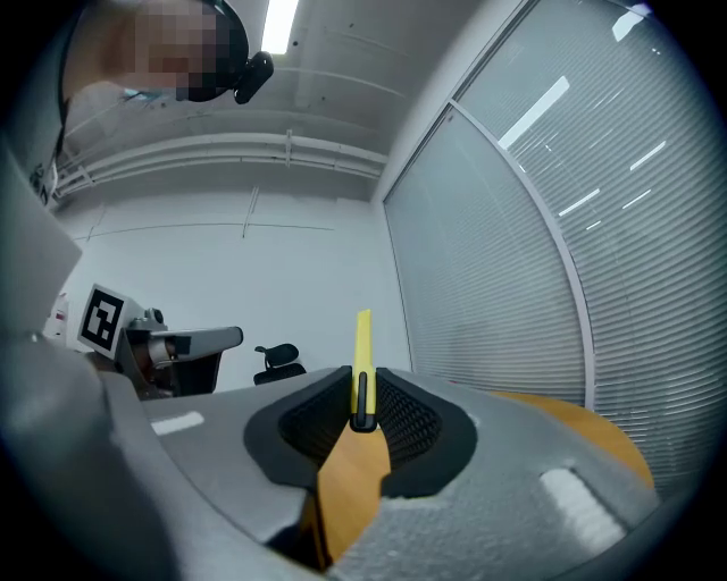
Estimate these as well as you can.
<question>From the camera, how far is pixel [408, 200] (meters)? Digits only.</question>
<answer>1.230</answer>
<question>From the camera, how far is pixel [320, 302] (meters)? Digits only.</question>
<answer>1.355</answer>
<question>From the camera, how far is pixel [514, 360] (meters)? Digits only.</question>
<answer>0.544</answer>
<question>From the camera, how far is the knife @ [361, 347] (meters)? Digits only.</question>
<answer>0.126</answer>
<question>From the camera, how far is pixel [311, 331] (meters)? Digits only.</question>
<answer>1.261</answer>
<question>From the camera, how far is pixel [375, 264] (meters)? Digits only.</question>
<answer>1.637</answer>
